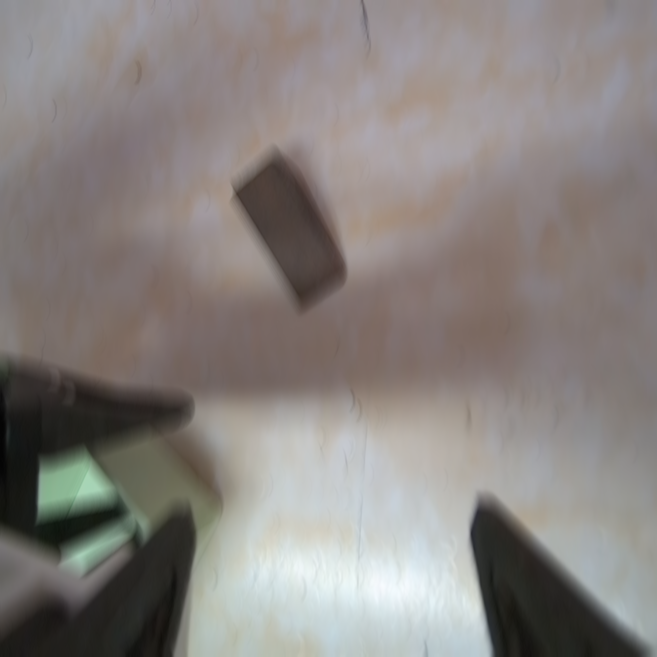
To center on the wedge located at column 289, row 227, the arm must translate left.
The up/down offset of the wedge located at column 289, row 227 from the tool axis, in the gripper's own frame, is 0.04 m up.
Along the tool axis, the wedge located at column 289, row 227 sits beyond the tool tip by 0.12 m.
